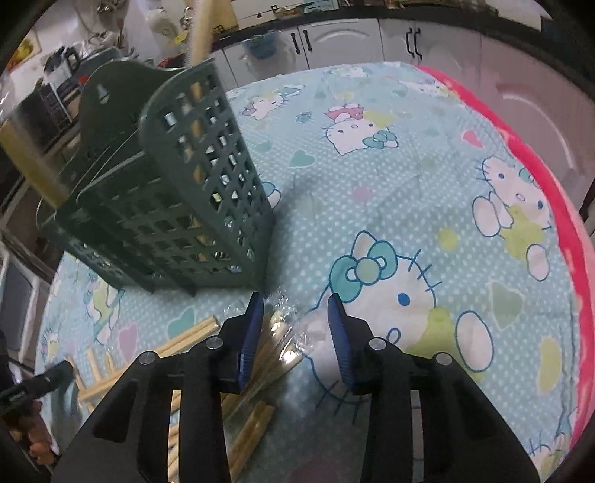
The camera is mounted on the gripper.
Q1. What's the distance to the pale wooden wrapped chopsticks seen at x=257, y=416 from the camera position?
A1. It's 3.7 in away.

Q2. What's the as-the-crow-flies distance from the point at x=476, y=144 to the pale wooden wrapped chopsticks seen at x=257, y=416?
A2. 11.2 in or so.

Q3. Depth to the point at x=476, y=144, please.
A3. 6.2 in from the camera.

